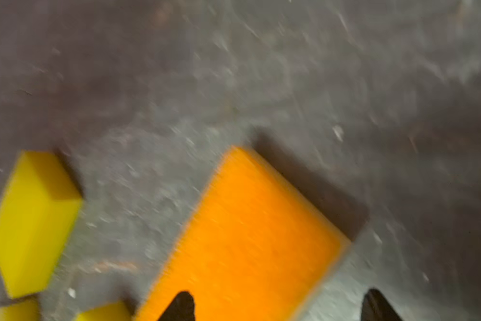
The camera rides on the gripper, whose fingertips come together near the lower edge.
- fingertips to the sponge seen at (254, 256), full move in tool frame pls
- left 0.006m, down 0.031m and forward 0.047m
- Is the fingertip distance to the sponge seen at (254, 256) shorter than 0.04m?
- no
